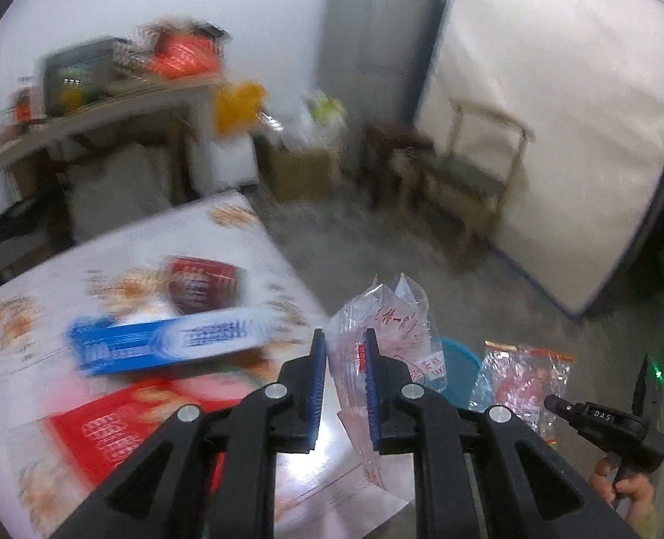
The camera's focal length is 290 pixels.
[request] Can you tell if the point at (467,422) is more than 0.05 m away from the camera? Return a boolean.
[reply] true
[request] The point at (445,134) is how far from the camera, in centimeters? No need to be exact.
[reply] 145 cm
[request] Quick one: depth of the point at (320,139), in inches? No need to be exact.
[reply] 57 in
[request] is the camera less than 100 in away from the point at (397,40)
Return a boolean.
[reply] true
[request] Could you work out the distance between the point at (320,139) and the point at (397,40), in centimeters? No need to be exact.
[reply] 83 cm
